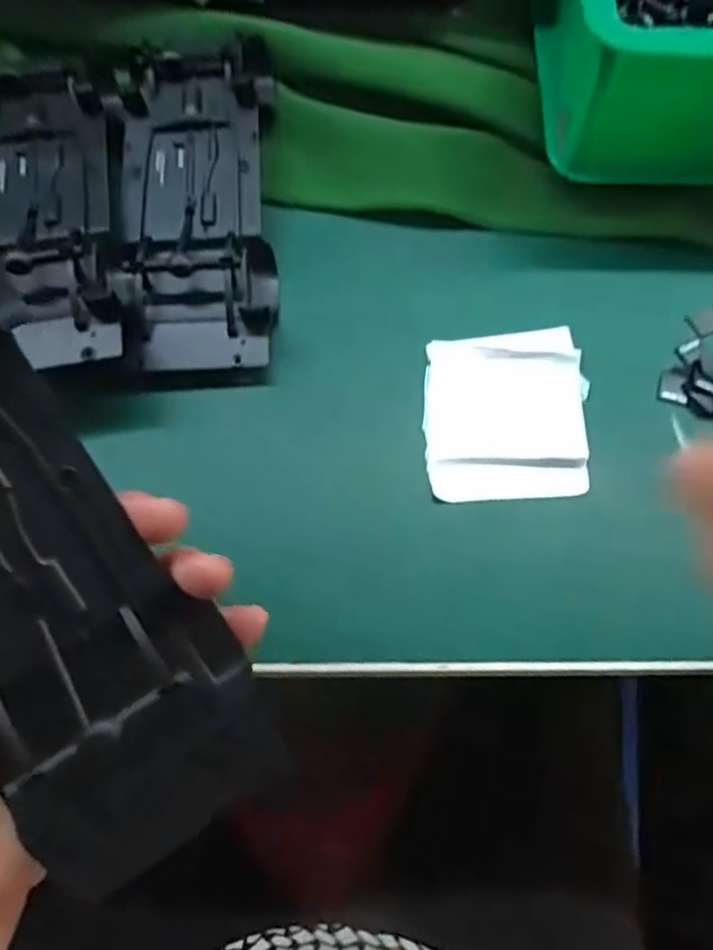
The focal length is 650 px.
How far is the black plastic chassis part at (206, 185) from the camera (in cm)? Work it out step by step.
Edges: (192, 55), (198, 372)
Real size ~ 15.5 cm
Size in the image = sqrt((198 - 192)**2 + (372 - 55)**2) = 317 px
Distance from the camera = focal length * real size / size in the image = 650 * 15.5 / 317 = 31.8 cm
